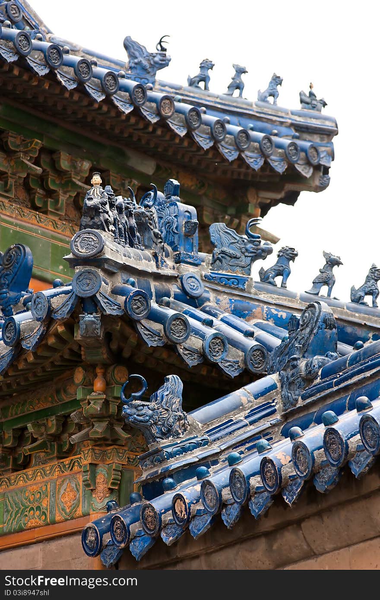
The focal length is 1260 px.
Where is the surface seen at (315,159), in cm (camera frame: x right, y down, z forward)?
(177, -198, 1783)

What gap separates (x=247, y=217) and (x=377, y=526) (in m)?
10.6

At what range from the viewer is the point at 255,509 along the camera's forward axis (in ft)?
27.9

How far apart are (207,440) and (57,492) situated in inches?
84.9

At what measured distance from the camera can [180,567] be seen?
9.62 m

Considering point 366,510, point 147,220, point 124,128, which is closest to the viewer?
point 366,510

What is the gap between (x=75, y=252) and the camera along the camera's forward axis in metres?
10.9

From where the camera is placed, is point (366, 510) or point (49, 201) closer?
point (366, 510)

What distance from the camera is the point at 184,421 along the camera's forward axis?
10406 mm

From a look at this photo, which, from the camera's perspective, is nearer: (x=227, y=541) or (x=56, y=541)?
(x=227, y=541)

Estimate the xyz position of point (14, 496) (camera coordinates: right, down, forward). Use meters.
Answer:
(-1.71, 1.92, 12.34)

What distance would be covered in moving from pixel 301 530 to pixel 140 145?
889 cm

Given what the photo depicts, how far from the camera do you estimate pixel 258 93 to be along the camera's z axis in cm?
1853

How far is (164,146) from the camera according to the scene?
1658 centimetres

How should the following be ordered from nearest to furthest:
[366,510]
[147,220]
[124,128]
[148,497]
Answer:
1. [366,510]
2. [148,497]
3. [147,220]
4. [124,128]

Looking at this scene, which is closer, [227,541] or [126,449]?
[227,541]

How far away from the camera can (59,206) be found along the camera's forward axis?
16250 mm

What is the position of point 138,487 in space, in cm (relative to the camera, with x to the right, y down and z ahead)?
(-47, 172, 1157)

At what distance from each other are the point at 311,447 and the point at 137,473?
3829 mm

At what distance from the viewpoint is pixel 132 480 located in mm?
11641

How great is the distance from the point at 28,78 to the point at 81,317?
4.75 metres

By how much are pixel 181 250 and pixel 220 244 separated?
2.81ft

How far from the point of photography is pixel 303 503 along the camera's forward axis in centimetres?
844
